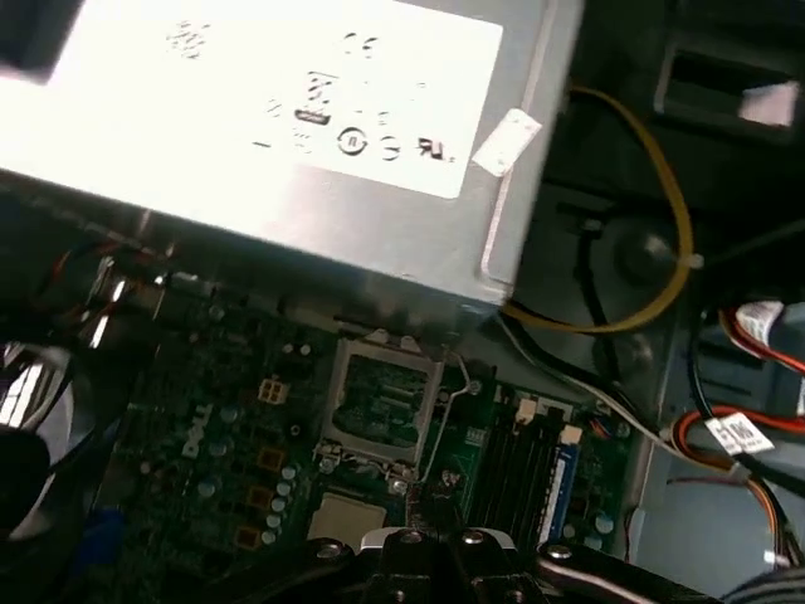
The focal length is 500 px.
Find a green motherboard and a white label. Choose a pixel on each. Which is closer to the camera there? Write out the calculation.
Green motherboard: at (274, 433), depth ~ 23.9 cm
White label: at (518, 128), depth ~ 10.8 cm
Compare the depths: 10.8 < 23.9
Closer to the camera: white label
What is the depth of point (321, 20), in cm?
11.3
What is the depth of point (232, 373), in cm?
24.5
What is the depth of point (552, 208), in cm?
26.3
